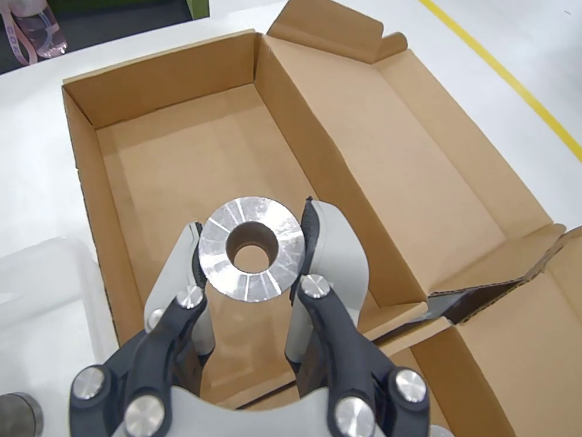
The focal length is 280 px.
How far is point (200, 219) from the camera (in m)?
0.287
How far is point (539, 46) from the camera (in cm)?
149.8
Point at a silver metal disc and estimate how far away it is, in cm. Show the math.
Pixel: (281, 243)
Endpoints: (238, 299), (264, 197)
Size in pixels = √((264 − 238)² + (299 − 197)²) = 105 px
Actual size ≈ 4.1 cm
Distance from the camera = focal length × actual size / size in pixels = 280 × 4.1 / 105 = 10.9 cm
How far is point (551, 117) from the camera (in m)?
1.265
